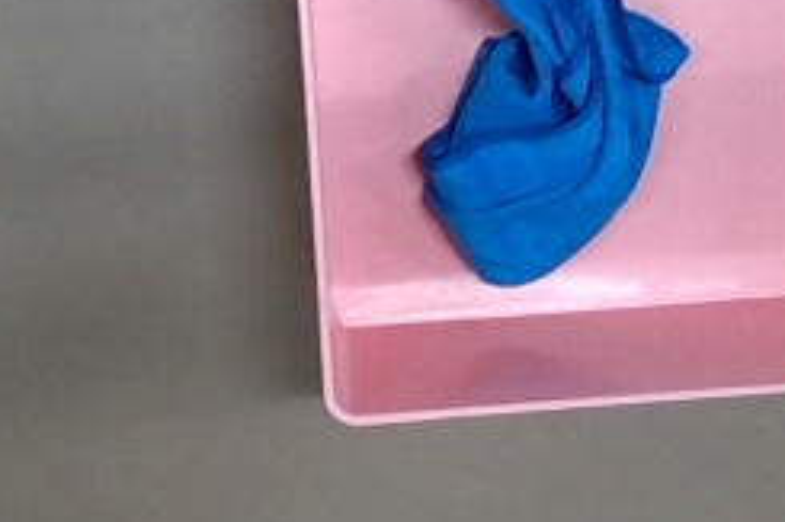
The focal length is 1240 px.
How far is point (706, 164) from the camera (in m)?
0.61
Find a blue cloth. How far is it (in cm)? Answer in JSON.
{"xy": [543, 148], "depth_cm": 57.7}
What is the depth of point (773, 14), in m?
0.60
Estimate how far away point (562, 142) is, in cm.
57.3
